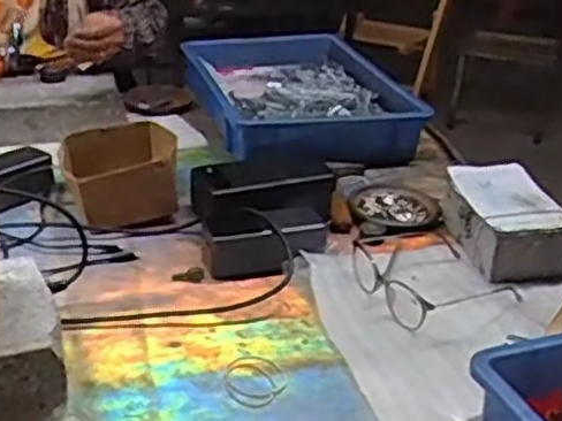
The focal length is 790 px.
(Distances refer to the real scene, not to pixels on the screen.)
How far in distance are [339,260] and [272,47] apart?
0.57 metres

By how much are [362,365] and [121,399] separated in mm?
207

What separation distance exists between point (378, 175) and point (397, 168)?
0.114 ft

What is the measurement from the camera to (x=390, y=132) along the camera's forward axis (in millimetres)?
1025

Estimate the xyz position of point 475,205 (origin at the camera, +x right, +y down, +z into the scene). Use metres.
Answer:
(0.205, -0.005, 0.834)

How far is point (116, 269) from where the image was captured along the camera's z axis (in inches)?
31.63

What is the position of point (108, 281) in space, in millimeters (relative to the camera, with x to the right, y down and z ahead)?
(-173, 71, 788)

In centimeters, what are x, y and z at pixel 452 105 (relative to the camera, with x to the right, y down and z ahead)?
(52.1, -32.1, 240.5)

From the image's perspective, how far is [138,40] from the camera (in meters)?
1.26

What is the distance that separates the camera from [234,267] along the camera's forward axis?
88.9cm

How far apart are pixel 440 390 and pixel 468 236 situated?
23.8 cm

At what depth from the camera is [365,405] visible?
25.40 inches

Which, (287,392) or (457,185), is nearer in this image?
(287,392)

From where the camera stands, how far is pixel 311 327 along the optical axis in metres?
0.74

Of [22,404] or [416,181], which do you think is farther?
[416,181]

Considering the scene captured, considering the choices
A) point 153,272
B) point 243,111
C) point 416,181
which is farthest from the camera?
point 243,111

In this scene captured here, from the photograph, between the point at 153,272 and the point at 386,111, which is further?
the point at 386,111

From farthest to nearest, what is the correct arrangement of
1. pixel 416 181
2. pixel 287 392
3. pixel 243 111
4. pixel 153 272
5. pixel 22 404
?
pixel 243 111
pixel 416 181
pixel 153 272
pixel 287 392
pixel 22 404

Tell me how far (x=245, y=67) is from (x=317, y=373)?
722 millimetres

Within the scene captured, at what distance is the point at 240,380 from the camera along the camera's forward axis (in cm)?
67.0

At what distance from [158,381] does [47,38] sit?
2.682ft

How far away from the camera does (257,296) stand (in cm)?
77.4

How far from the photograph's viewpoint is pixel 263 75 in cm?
128.9
